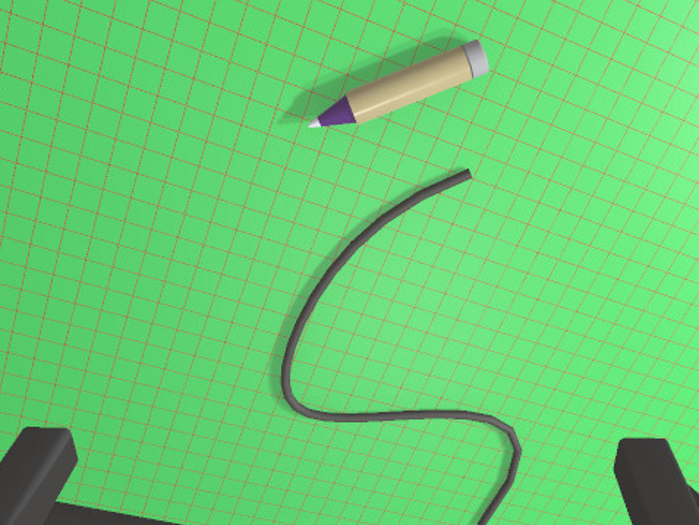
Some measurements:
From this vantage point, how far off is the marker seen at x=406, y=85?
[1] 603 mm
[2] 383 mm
2
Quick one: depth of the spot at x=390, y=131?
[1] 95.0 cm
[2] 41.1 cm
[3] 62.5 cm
2
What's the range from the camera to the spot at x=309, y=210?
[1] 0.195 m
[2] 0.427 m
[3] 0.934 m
2
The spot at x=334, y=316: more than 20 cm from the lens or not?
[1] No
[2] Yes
2
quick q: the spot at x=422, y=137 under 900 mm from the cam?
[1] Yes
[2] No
1
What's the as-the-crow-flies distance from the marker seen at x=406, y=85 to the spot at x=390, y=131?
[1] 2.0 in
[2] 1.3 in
2
